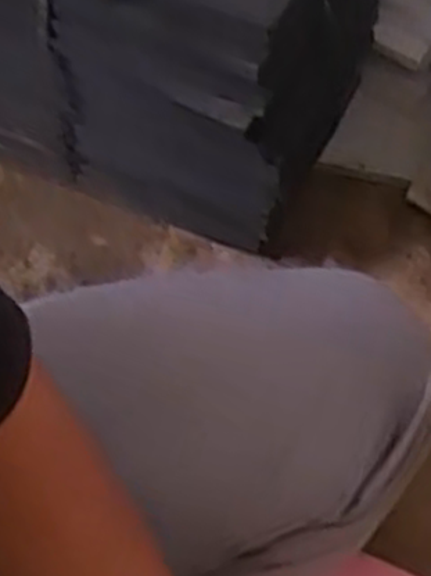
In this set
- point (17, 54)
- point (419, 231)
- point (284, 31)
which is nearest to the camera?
point (284, 31)

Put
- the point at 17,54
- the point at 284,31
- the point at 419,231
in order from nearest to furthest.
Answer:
1. the point at 284,31
2. the point at 17,54
3. the point at 419,231

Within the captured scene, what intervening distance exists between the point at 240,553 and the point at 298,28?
301 millimetres

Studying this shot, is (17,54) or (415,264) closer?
(17,54)

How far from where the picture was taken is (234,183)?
68.7 centimetres

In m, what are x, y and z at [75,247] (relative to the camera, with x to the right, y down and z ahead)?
(-0.101, -0.029, 0.781)

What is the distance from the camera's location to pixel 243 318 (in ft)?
2.004

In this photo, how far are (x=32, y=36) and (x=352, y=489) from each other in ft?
1.103

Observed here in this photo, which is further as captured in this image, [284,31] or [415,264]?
[415,264]

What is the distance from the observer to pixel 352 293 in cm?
62.1

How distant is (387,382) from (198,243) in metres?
0.251

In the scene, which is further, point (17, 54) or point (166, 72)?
point (17, 54)

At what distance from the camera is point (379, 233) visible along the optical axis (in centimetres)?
79.3

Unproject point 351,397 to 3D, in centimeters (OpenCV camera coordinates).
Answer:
(7.4, 6.0, 58.0)

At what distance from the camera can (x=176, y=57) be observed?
2.003ft

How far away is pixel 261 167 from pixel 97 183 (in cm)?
15.6

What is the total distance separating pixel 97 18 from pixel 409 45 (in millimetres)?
240

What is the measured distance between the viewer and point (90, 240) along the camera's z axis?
2.565 feet

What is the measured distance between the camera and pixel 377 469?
1.879 ft

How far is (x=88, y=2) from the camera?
0.609 metres

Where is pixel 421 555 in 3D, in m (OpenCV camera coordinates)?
(0.141, 0.183, 0.726)

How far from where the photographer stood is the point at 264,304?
61.6cm

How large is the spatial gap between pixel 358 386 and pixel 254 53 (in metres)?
0.192
